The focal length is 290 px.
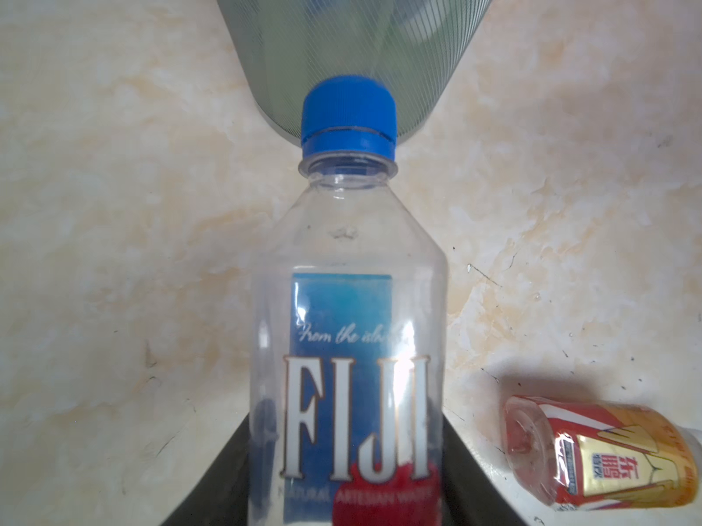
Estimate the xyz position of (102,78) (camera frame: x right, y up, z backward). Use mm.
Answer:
(-268, 185, -298)

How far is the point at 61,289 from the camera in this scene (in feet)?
0.806

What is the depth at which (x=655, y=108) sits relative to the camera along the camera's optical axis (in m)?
0.339

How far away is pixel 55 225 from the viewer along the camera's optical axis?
0.258m

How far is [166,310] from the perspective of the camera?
248 mm

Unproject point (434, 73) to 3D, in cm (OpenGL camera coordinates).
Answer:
(6.4, 13.7, -22.4)

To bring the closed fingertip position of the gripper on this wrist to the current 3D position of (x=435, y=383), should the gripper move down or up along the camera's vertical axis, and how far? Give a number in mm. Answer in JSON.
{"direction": "up", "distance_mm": 21}

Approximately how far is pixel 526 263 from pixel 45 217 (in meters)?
0.448

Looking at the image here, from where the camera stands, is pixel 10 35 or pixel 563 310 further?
pixel 10 35

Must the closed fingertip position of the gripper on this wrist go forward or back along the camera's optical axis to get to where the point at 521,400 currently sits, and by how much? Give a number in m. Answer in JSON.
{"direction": "forward", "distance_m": 0.131}

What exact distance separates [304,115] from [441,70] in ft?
0.629

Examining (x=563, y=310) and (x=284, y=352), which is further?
(x=563, y=310)

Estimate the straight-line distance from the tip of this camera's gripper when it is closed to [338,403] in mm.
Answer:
39

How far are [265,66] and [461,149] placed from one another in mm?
204

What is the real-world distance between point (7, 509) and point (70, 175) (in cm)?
25.1

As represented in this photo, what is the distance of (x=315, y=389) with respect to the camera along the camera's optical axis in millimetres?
63

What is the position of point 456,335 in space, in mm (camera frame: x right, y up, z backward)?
(91, -58, -262)

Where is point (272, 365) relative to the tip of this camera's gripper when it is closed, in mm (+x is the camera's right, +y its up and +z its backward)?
(-14, 25, 29)

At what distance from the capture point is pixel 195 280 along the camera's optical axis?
0.256m

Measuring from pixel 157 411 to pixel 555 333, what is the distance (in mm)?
337

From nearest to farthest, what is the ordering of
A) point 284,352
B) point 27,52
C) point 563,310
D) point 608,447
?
point 284,352, point 608,447, point 563,310, point 27,52

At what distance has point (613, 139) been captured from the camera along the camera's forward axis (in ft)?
1.065

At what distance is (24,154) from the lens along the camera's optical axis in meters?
0.272

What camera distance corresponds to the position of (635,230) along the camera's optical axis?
299 mm

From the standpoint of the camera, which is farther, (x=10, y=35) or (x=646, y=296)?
(x=10, y=35)

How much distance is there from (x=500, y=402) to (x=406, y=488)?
227 mm

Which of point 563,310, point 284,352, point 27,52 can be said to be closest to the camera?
point 284,352
